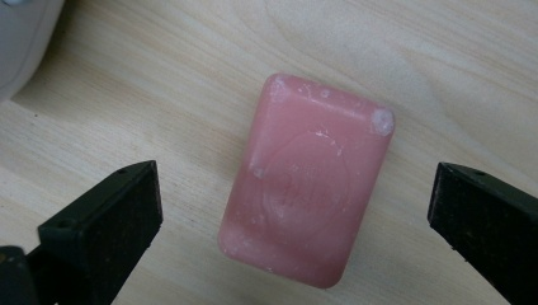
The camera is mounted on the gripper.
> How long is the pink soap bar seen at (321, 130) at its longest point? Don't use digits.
three inches
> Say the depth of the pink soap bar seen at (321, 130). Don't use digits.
four inches
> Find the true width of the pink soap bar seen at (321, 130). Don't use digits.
two inches
